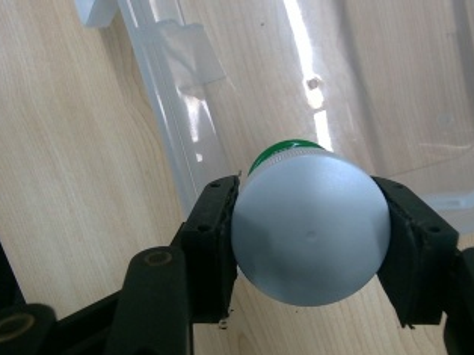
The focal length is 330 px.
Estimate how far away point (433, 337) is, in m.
0.23
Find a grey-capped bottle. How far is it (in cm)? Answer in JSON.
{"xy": [310, 227], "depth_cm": 8.1}
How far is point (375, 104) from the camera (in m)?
0.21
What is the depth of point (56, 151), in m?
0.21
